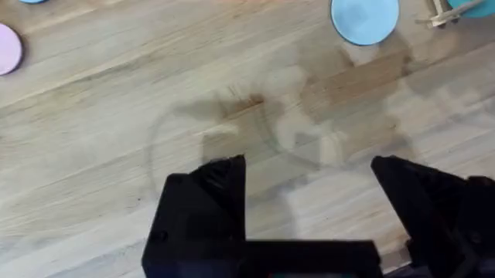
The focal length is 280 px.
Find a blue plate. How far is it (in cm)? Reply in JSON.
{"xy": [365, 18], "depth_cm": 47.0}
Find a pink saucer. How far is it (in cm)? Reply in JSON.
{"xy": [11, 45], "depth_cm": 43.2}
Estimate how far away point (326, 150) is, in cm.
48.0
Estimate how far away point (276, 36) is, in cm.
46.6
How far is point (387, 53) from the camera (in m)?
0.48
